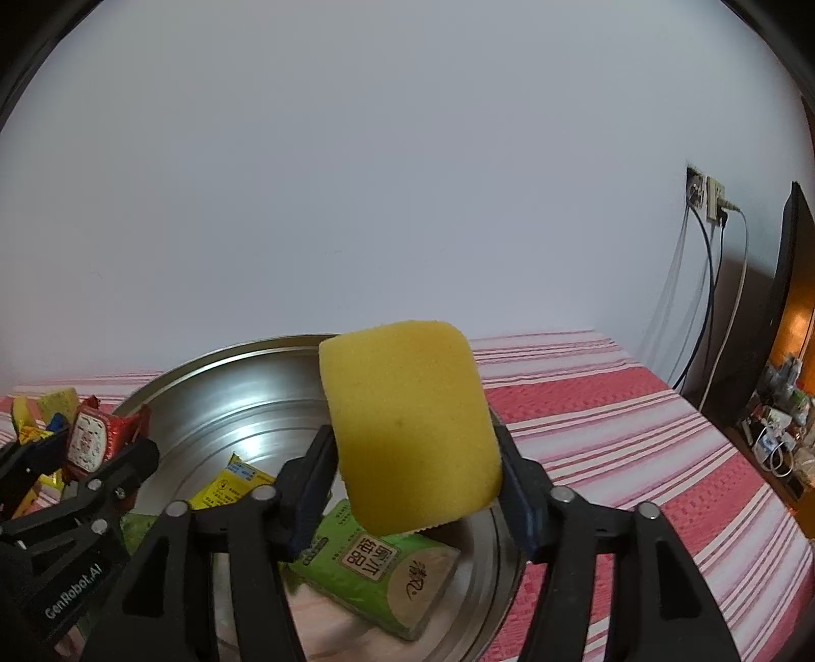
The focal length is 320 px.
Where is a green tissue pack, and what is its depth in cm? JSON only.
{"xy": [391, 580], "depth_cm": 11.0}
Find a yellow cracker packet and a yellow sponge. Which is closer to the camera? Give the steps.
Yellow cracker packet: pixel (239, 479), depth ≈ 16.1 cm
Yellow sponge: pixel (420, 461), depth ≈ 9.1 cm
Depths: 9.1 < 16.1
Closer to the camera: yellow sponge
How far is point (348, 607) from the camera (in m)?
0.106
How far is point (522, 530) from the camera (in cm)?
6.8
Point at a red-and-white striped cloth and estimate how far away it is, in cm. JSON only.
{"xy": [609, 433], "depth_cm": 23.3}
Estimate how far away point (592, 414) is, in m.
0.257
